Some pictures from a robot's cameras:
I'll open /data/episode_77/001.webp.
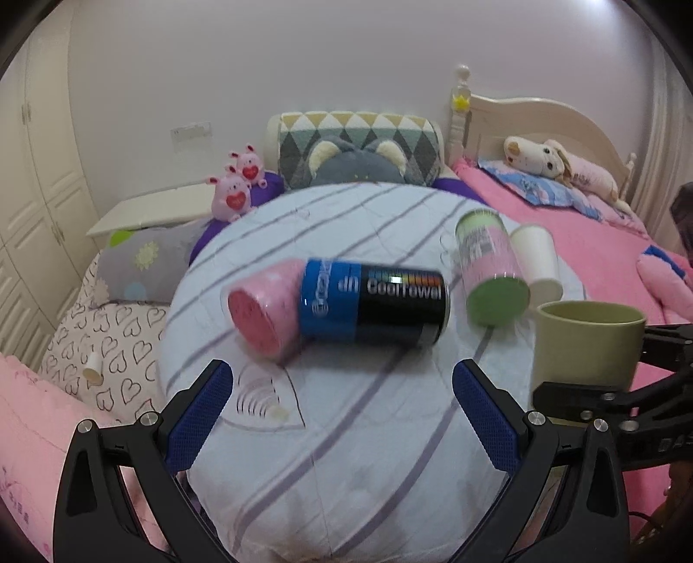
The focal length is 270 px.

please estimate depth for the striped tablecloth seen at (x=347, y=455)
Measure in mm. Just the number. 148
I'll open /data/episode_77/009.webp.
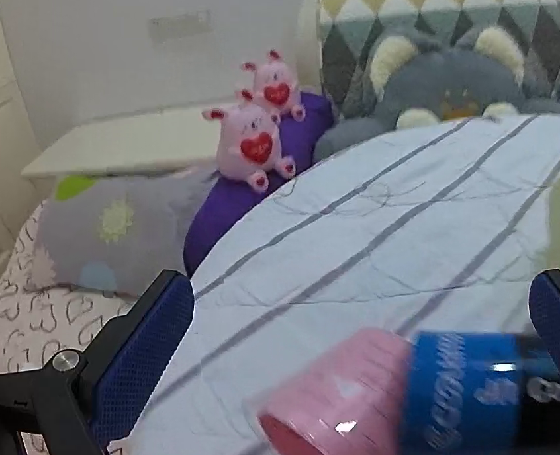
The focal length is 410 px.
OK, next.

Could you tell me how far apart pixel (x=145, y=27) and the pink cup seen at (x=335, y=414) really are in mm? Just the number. 1365
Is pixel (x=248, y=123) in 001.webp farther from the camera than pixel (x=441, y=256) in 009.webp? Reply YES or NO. YES
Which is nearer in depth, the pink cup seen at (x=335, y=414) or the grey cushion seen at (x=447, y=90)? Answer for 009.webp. pink cup
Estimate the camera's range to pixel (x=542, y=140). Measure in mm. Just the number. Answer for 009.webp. 337
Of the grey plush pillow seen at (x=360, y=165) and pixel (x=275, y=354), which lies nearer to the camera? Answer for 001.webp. pixel (x=275, y=354)
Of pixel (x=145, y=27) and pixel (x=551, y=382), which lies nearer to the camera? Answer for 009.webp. pixel (x=551, y=382)
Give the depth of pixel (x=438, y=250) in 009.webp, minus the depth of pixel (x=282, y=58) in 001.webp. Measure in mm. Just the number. -546
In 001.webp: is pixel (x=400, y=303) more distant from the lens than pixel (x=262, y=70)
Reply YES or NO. NO
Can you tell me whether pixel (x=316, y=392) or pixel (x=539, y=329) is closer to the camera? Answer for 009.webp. pixel (x=539, y=329)
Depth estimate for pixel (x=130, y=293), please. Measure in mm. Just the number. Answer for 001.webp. 782
